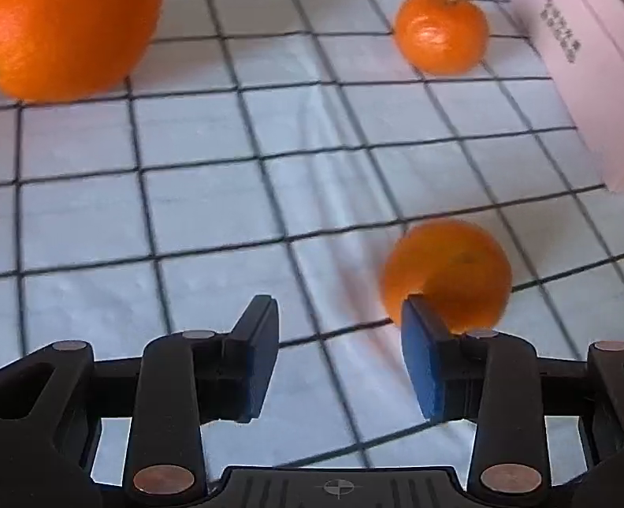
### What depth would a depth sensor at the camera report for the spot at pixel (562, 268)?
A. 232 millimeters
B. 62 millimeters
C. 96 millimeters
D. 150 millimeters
A.

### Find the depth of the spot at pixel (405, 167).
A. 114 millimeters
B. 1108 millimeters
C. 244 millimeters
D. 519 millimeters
C.

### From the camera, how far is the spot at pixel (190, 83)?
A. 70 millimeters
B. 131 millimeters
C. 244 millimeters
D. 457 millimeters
C.

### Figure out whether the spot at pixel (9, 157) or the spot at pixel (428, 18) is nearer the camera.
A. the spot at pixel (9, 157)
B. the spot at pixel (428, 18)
A.

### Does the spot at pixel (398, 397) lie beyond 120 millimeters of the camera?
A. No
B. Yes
B.

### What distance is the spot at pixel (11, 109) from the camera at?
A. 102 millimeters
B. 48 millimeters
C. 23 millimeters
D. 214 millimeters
D.

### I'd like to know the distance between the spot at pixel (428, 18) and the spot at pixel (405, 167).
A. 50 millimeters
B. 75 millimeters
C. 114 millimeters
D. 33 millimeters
B.

